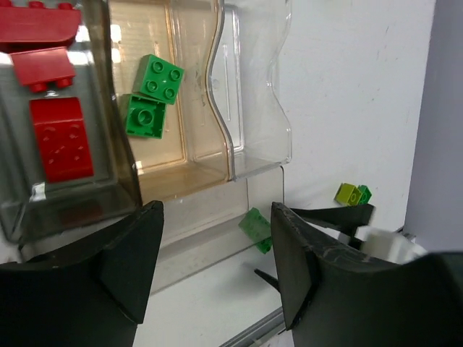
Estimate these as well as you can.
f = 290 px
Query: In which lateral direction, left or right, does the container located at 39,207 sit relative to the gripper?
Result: Left.
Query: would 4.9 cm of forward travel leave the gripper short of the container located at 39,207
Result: No
